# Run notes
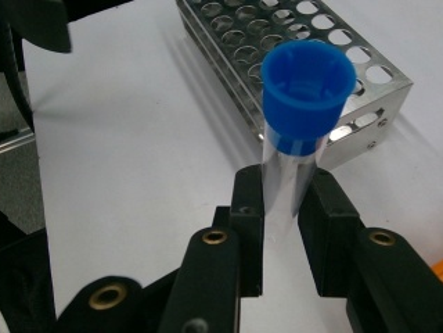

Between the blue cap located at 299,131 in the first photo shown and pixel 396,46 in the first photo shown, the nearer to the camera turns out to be the blue cap located at 299,131 in the first photo shown.
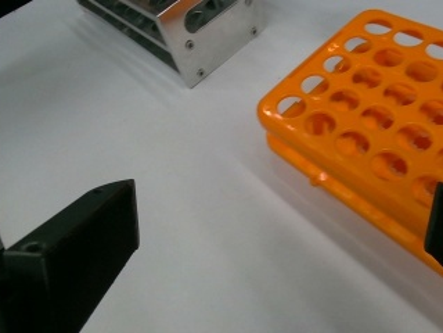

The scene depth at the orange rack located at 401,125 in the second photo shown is 0.155 metres.
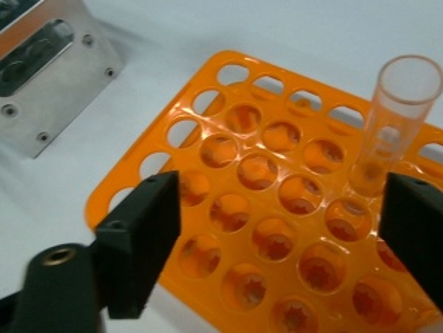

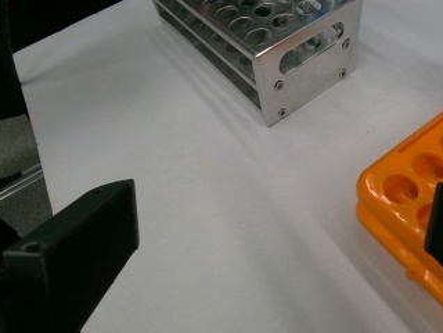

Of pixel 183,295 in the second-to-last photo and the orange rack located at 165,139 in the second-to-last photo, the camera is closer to pixel 183,295 in the second-to-last photo.
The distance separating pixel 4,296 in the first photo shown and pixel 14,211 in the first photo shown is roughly 0.870 metres.
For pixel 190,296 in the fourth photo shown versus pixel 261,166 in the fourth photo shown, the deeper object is pixel 261,166 in the fourth photo shown.
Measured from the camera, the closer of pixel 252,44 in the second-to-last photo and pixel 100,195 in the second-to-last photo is pixel 100,195 in the second-to-last photo.
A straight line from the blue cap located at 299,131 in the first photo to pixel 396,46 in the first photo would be 0.334 metres long.
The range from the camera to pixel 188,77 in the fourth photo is 0.330 metres.
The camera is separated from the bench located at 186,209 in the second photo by 0.223 metres.
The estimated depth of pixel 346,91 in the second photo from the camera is 0.179 metres.
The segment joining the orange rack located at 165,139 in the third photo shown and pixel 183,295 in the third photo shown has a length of 0.075 metres.
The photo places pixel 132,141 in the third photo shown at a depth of 0.224 metres.
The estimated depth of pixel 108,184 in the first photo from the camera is 0.287 metres.
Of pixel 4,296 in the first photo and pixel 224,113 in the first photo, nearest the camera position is pixel 224,113 in the first photo.
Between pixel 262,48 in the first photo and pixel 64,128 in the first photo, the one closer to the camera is pixel 262,48 in the first photo.
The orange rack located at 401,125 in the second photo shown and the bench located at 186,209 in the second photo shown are 0.150 metres apart.
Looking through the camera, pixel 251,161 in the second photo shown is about 0.228 metres away.
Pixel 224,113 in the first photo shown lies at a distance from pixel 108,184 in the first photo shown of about 0.128 metres.
